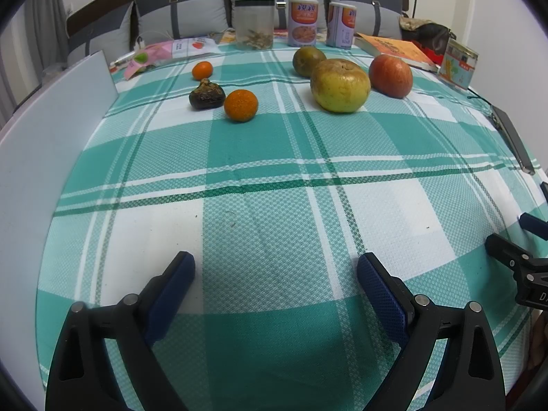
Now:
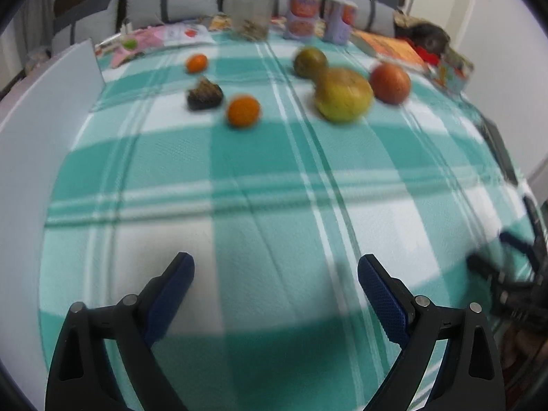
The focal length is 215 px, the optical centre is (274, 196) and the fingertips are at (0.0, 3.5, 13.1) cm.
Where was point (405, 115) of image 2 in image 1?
[409, 106]
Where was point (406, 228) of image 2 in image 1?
[414, 212]
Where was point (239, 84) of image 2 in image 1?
[242, 86]
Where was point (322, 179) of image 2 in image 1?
[319, 164]
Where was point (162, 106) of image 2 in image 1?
[168, 108]
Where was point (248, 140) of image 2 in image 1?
[245, 132]
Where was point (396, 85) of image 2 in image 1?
[397, 77]
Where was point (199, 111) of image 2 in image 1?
[201, 110]
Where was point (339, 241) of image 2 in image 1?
[336, 222]
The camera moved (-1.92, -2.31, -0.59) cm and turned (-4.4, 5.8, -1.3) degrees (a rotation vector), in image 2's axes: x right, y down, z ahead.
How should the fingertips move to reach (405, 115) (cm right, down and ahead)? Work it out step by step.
In image 1: (409, 106)
Lens distortion: too large to triangulate
Depth ≈ 24.8 cm
Right of the camera ≈ 18.5 cm
Down from the camera ≈ -11.4 cm
Offset = (right, down, depth) − fingertips = (18.5, -11.4, 24.8) − (0.0, 3.5, 13.1) = (18.5, -14.9, 11.7) cm
Between the fingers? no
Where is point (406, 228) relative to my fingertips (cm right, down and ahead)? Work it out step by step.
In image 1: (414, 212)
Lens distortion: too large to triangulate
Depth ≈ 15.0 cm
Right of the camera ≈ 10.8 cm
Down from the camera ≈ 2.7 cm
Offset = (right, down, depth) − fingertips = (10.8, 2.7, 15.0) − (0.0, 3.5, 13.1) = (10.8, -0.8, 1.9) cm
Between the fingers? no
